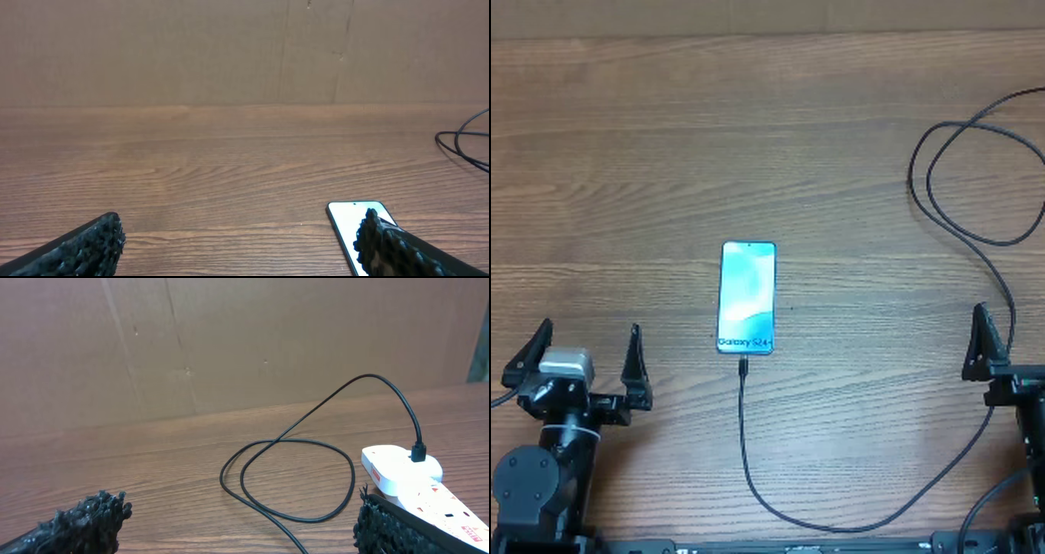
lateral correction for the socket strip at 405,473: right
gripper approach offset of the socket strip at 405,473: 15.6 cm
